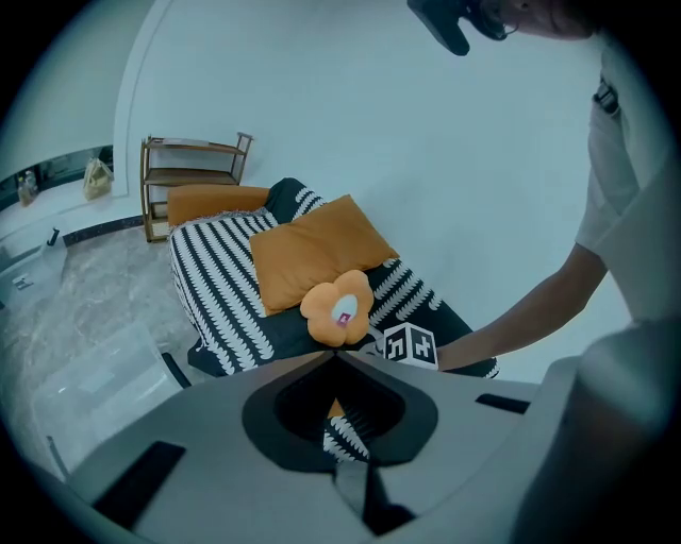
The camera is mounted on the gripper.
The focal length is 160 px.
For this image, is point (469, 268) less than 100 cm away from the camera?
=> Yes
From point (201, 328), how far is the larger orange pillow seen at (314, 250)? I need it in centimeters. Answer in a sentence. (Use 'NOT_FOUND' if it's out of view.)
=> Going straight from point (201, 328) to the larger orange pillow seen at (314, 250) covers 46.4 cm.
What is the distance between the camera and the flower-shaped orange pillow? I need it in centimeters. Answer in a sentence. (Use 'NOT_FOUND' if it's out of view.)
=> The depth of the flower-shaped orange pillow is 52.6 cm.
